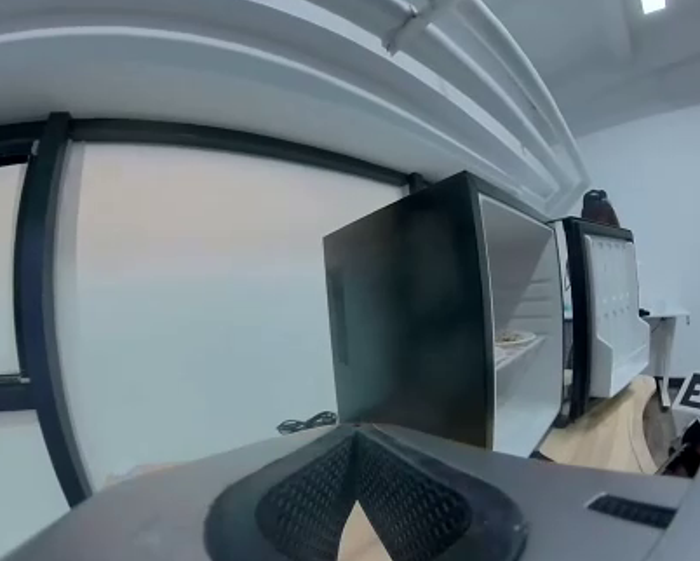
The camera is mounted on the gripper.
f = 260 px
Estimate how far from the lens the point at column 512, row 385 is.
A) 1.009 m
B) 0.328 m
C) 0.576 m
D) 1.769 m
C)
Less than 0.2 m between the lens and the point at column 547, row 342?
A) No
B) Yes
A)
depth of the point at column 312, row 385
A) 1.011 m
B) 3.745 m
C) 1.946 m
D) 0.525 m
A)
How far into the scene is the point at column 573, row 236, counting from the camera?
A) 0.480 m
B) 0.299 m
A)
Depth reading at the point at column 354, row 216?
A) 8.825 m
B) 4.608 m
C) 1.256 m
D) 2.406 m
C)
